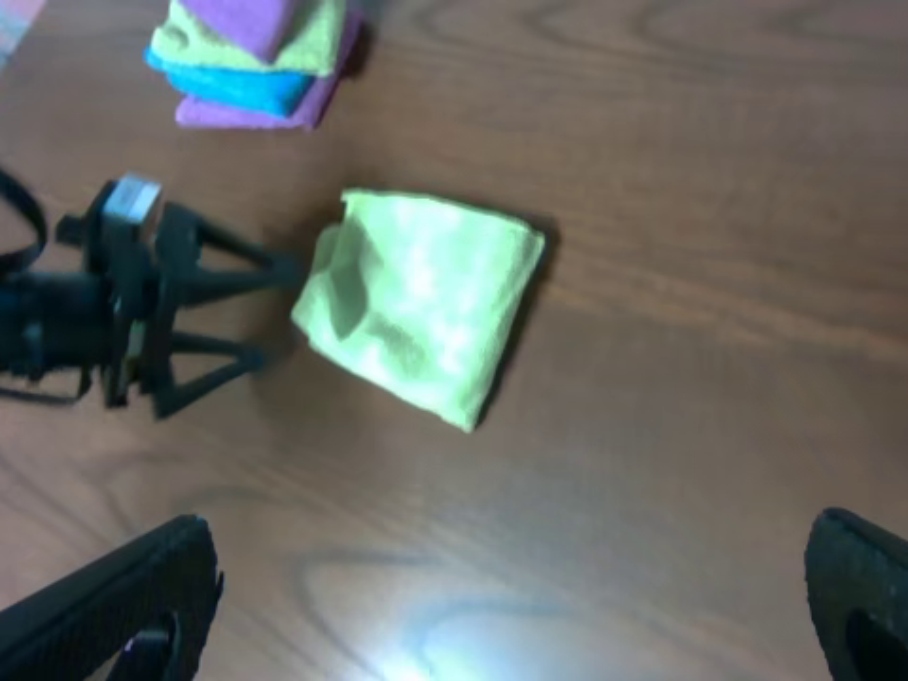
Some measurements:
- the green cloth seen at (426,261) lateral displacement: left by 2.0 in
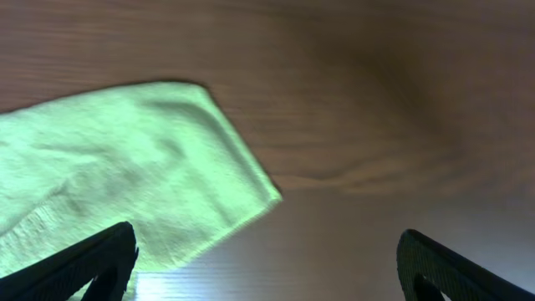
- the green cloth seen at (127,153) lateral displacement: left by 5.6 in
